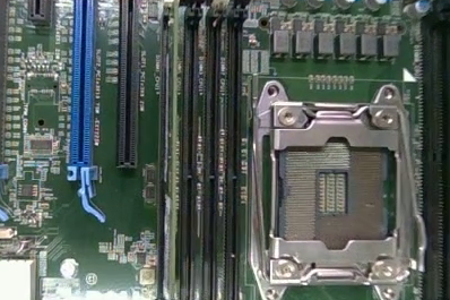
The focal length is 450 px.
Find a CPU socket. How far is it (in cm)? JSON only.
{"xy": [336, 220], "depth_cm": 20.7}
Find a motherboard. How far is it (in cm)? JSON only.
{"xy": [225, 93], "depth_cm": 20.8}
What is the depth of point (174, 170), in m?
0.206
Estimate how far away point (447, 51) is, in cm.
21.2
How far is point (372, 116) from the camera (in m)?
0.207
